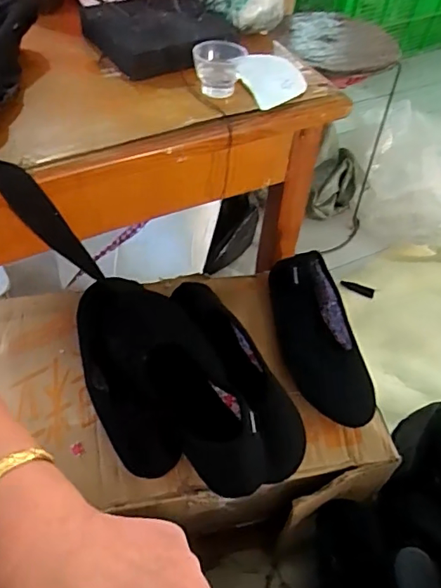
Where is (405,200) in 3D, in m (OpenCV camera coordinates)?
(0.439, -0.221, 1.205)

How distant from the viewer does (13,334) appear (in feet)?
2.214

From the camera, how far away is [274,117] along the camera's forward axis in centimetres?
54.4

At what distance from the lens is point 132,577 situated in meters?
0.250

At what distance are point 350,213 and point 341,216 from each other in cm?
2.4

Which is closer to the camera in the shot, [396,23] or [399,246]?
[399,246]

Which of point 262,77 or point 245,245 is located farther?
point 245,245

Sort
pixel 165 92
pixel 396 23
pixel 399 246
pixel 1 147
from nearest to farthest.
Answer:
pixel 1 147 → pixel 165 92 → pixel 399 246 → pixel 396 23

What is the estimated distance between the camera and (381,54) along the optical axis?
92.3 cm

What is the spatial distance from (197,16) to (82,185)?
0.277 metres

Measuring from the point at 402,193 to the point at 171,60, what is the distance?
31.81 inches

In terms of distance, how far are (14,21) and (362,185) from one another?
33.82 inches

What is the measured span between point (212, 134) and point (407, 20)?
1554 mm

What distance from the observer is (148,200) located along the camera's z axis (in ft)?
1.833

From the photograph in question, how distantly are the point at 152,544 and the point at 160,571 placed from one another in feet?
0.050

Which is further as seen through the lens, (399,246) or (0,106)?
(399,246)

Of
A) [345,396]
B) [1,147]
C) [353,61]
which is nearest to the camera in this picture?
[1,147]

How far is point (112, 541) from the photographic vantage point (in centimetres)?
26.1

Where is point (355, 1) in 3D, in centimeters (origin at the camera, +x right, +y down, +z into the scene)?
(41.1, -89.3, 152.7)

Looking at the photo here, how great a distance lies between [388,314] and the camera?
42.91 inches

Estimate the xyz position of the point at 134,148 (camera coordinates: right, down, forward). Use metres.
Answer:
(-0.082, -0.140, 0.484)

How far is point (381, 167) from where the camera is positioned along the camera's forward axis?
120.0 cm

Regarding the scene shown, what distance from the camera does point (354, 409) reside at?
0.594 meters
